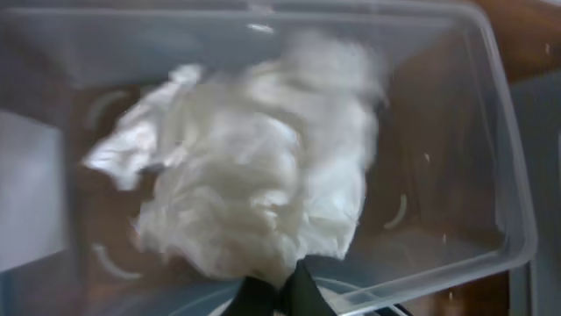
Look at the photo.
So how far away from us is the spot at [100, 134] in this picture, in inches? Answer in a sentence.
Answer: The spot at [100, 134] sits 8.8 inches from the camera.
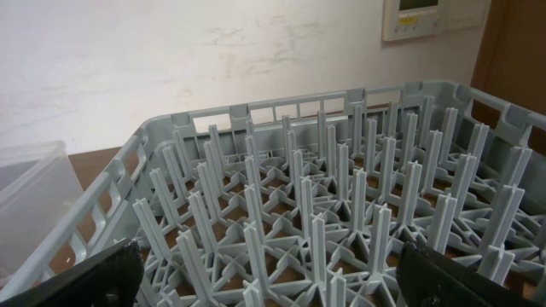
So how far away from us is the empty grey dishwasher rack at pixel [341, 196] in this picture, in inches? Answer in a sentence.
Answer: The empty grey dishwasher rack at pixel [341, 196] sits 13.8 inches from the camera.
